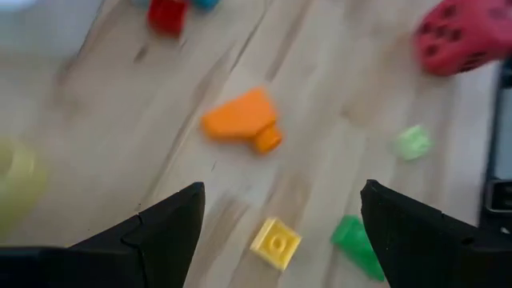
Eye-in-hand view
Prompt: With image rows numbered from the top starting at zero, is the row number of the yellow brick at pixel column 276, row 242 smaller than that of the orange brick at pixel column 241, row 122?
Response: no

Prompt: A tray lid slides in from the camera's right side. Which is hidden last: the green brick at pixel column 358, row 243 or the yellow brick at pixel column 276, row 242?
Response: the yellow brick

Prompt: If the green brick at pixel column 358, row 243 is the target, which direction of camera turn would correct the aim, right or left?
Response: right

